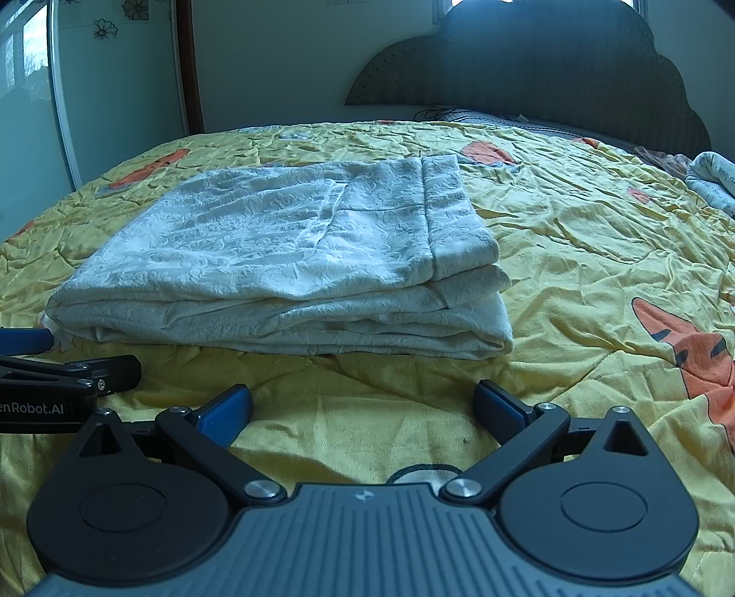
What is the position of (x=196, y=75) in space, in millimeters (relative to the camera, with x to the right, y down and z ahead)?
(-790, -1090, 1177)

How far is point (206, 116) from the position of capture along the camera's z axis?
4.317ft

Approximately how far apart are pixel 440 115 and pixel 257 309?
4.093 feet

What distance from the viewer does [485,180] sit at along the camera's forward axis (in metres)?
0.36

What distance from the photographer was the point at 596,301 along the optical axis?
182 millimetres

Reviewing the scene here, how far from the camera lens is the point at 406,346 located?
15.4 centimetres

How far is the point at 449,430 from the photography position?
0.13m

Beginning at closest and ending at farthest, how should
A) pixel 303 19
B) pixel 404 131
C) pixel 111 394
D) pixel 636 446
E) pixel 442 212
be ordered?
pixel 636 446
pixel 111 394
pixel 442 212
pixel 404 131
pixel 303 19

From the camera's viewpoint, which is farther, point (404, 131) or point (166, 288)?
point (404, 131)

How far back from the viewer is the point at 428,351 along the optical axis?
0.15m

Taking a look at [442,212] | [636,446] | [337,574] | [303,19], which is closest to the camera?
[337,574]

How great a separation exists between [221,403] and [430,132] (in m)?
0.64

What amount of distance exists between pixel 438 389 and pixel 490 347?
3.2 centimetres

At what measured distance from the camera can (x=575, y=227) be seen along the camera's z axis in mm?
269

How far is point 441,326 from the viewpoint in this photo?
153 mm

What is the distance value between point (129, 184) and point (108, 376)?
44.9cm

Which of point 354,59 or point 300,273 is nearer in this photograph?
point 300,273

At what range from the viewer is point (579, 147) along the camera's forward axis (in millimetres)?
589

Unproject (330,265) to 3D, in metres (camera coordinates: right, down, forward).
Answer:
(-0.017, -0.021, 0.166)

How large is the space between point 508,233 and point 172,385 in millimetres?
251

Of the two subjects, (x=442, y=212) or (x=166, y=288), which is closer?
(x=166, y=288)

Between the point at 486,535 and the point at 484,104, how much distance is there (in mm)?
1516

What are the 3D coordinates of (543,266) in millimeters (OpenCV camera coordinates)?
(121, -29, 212)
